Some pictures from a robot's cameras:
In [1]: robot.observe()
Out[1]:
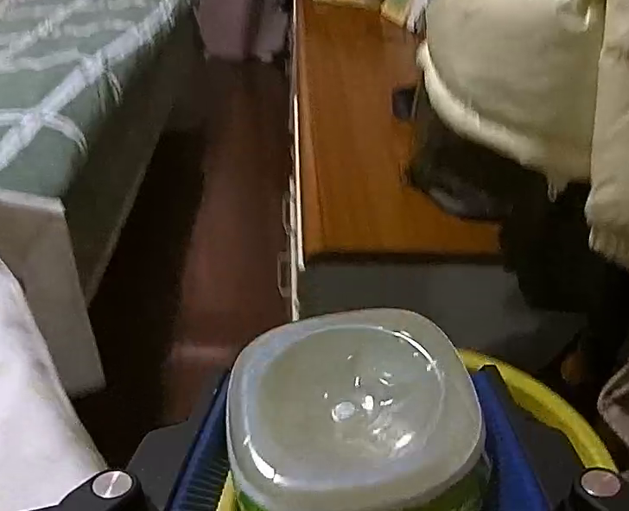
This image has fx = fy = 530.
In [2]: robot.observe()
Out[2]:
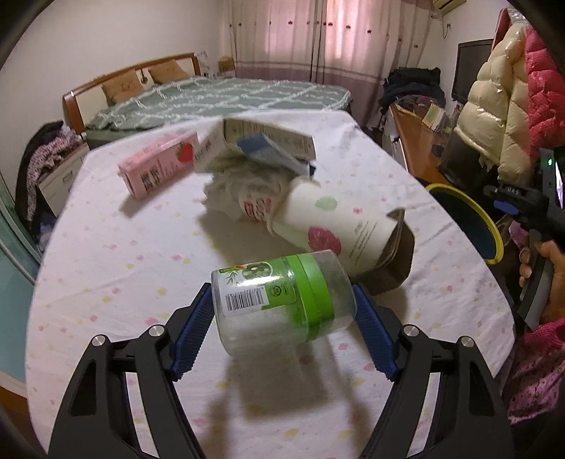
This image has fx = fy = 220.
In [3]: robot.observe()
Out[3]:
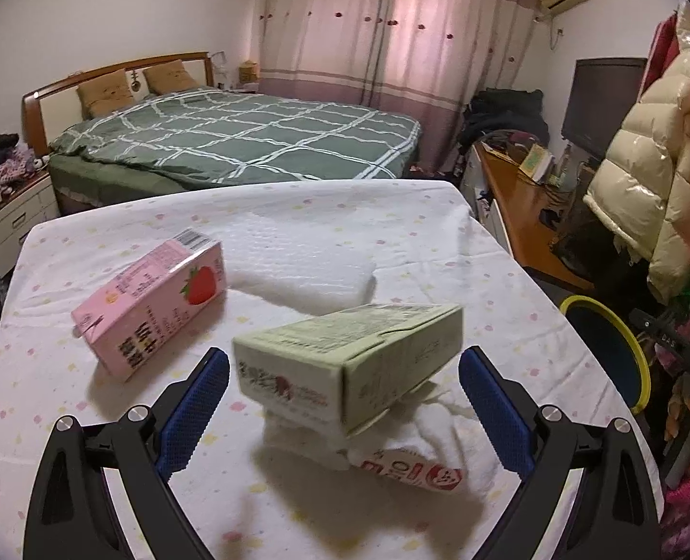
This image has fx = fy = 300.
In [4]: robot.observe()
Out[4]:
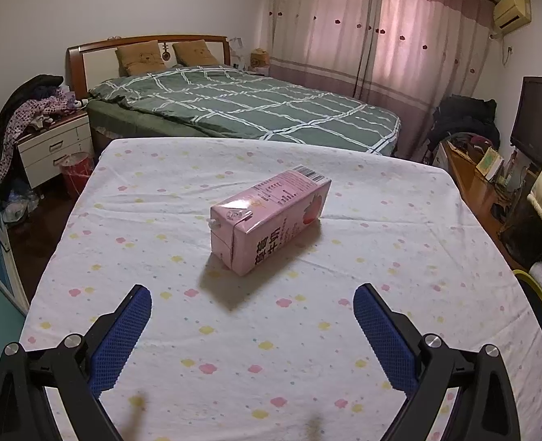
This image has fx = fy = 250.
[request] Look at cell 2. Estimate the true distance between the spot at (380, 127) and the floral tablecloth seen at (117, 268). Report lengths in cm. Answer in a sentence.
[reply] I'd say 299.2 centimeters.
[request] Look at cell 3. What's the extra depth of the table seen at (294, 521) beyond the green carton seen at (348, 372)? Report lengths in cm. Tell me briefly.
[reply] 3.0 centimeters.
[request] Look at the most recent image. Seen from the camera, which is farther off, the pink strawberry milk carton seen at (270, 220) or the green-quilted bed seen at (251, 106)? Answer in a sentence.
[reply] I think the green-quilted bed.
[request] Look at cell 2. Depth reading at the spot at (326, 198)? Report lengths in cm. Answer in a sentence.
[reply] The spot at (326, 198) sits about 14.8 centimeters away.
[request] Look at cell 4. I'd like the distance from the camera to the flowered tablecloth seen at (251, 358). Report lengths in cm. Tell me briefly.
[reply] Looks like 14.5 centimeters.
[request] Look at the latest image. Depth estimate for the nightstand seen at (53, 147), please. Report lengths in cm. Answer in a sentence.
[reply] I'd say 114.3 centimeters.
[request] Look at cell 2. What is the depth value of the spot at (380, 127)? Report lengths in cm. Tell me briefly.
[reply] Roughly 237.4 centimeters.
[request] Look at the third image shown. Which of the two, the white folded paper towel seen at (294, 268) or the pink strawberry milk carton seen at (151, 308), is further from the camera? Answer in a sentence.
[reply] My answer is the white folded paper towel.
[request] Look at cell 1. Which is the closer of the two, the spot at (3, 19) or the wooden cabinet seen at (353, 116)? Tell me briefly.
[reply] The wooden cabinet seen at (353, 116), I think.
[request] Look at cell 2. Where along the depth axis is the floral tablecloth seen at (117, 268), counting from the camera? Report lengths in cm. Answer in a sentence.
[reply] The floral tablecloth seen at (117, 268) sits about 17.3 centimeters away.
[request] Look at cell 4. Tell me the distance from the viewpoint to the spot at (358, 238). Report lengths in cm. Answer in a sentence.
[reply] It's roughly 25.5 centimeters from the lens.
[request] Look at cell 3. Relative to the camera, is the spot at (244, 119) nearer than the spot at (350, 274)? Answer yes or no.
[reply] no
